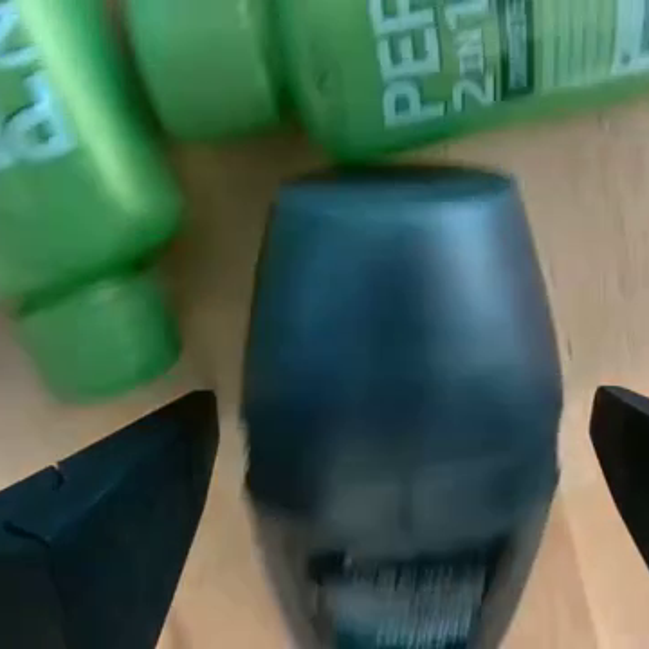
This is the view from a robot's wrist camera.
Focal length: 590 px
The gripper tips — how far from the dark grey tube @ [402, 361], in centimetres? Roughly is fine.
The dark grey tube @ [402, 361] is 4 centimetres away.

